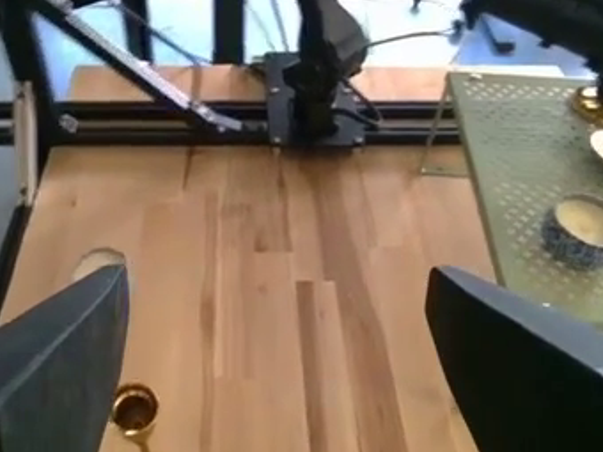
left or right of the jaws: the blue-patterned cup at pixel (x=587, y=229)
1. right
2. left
1
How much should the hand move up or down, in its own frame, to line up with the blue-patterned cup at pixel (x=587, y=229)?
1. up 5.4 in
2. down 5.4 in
2
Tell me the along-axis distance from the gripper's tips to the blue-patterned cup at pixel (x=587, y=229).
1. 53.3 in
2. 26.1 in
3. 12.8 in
3
